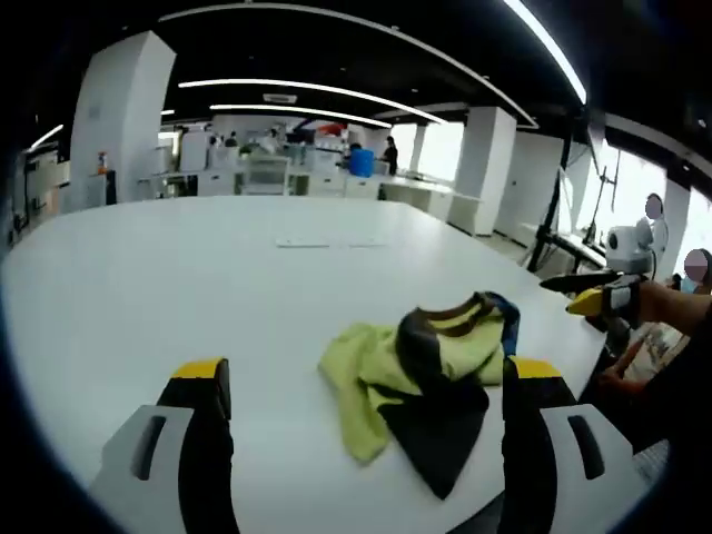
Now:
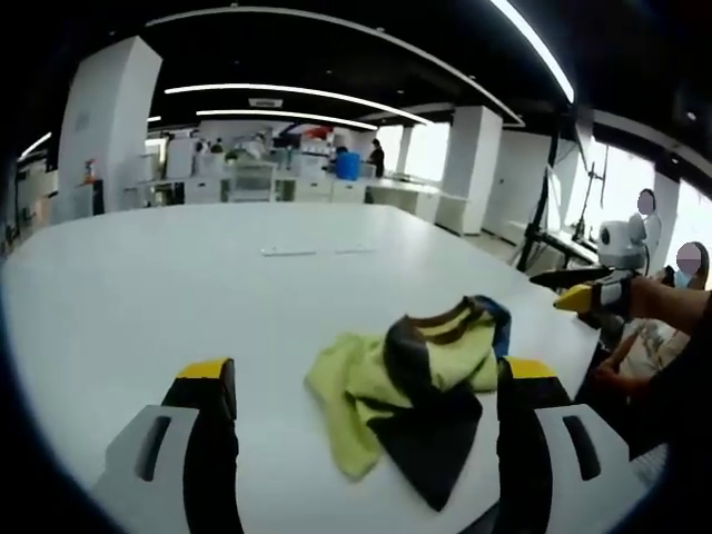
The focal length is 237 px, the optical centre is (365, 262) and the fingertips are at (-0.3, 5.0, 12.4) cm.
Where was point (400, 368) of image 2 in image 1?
[411, 358]
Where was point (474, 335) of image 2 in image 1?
[484, 329]
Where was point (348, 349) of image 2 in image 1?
[361, 338]
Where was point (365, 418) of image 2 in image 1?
[376, 405]
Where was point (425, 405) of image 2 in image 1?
[434, 393]
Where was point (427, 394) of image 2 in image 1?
[437, 382]
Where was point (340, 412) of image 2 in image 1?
[352, 398]
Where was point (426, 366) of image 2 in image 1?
[437, 356]
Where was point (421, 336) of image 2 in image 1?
[432, 328]
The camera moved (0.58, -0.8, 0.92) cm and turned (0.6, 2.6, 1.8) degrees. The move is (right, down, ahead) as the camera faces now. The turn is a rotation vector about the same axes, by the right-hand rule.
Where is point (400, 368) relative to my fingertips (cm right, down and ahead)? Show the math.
Match in image 1: (411, 358)
Lens distortion: too large to triangulate
Depth by eye ≈ 22.7 cm
Right of the camera ≈ 3.6 cm
Down from the camera ≈ 11.1 cm
From the fingertips = (right, down, depth) − fingertips = (3.6, 11.1, 22.7) − (-0.3, 5.0, 12.4) = (3.9, 6.1, 10.3) cm
Between the fingers? no
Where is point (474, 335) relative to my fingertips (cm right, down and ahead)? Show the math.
Match in image 1: (484, 329)
Lens distortion: too large to triangulate
Depth by eye ≈ 30.8 cm
Right of the camera ≈ 15.9 cm
Down from the camera ≈ 10.7 cm
From the fingertips = (right, down, depth) − fingertips = (15.9, 10.7, 30.8) − (-0.3, 5.0, 12.4) = (16.2, 5.7, 18.4) cm
Between the fingers? no
